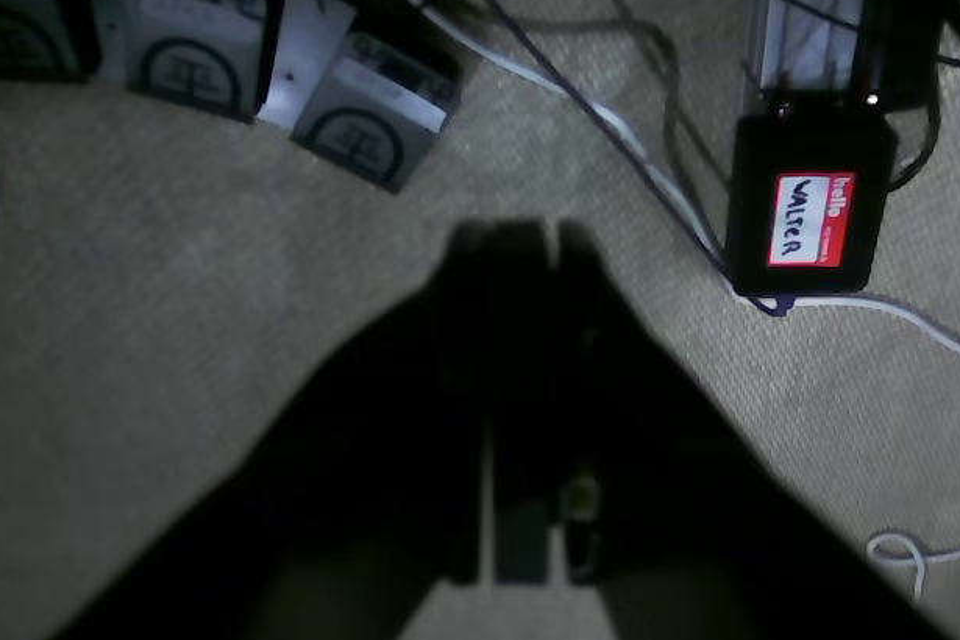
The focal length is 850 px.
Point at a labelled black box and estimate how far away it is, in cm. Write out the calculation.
Position in the image: (807, 205)
Edges: (731, 194), (881, 207)
Size in pixels = √((881 - 731)² + (207 - 194)²) = 151 px
Physical size ≈ 10.1 cm
Depth = focal length · physical size / size in pixels = 850 · 10.1 / 151 = 56.9 cm
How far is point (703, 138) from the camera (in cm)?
62.8
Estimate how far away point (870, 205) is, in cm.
56.7
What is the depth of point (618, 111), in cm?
61.9
